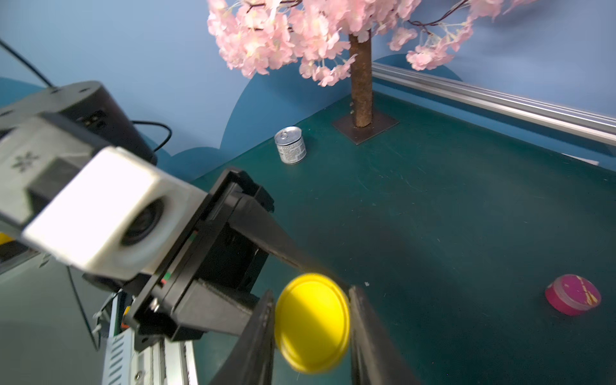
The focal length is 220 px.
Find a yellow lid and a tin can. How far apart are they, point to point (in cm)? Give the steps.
Yellow lid: at (313, 320), depth ≈ 8.7 cm
Tin can: at (289, 141), depth ≈ 55.4 cm
Offset in the image plane ≈ 15.5 cm
Depth offset = 55.4 − 8.7 = 46.7 cm
Total distance = √(offset in the image plane² + depth offset²) = √(15.5² + 46.7²) = 49.2 cm
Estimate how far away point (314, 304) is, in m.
0.09
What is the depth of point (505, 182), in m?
0.41
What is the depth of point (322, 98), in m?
0.75
